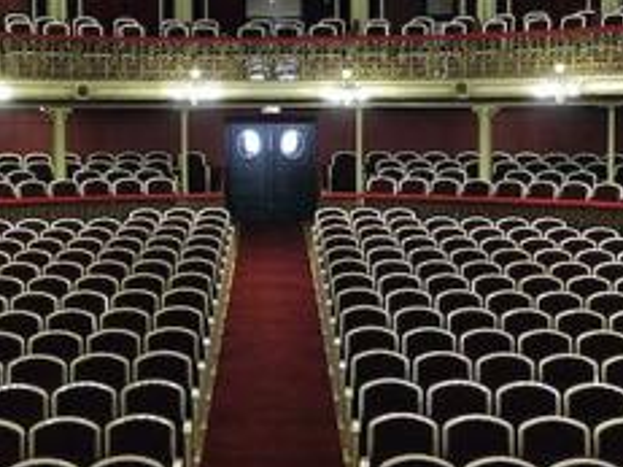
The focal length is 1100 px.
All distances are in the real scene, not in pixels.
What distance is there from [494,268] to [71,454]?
7.62 m

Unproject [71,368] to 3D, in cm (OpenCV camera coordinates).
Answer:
(-213, 119, 977)

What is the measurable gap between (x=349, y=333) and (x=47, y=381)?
2.86m

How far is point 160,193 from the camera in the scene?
2257 centimetres

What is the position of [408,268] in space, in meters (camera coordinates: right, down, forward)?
(1.23, 0.44, 14.12)

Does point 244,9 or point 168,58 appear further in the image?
point 244,9

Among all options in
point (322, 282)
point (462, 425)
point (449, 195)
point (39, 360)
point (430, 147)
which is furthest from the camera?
point (430, 147)

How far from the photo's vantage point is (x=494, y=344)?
1052 cm

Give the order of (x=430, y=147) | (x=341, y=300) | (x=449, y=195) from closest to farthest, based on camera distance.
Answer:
(x=341, y=300), (x=449, y=195), (x=430, y=147)

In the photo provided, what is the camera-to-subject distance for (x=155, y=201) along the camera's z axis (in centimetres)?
2205

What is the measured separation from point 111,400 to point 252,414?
2.02m

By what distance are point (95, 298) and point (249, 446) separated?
3199mm

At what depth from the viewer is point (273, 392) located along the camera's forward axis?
11.2 meters

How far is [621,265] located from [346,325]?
4.81m

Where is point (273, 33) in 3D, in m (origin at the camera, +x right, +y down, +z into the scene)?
(-0.85, -4.49, 24.42)

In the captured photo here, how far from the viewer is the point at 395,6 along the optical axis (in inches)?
1109

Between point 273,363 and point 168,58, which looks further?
point 168,58

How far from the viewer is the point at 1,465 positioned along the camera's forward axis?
7.90 m

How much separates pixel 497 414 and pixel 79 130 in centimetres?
1909

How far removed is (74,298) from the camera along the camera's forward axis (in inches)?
474

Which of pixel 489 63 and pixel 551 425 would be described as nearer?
pixel 551 425

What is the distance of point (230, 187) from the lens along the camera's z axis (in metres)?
24.9

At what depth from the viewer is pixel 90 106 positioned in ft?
81.3
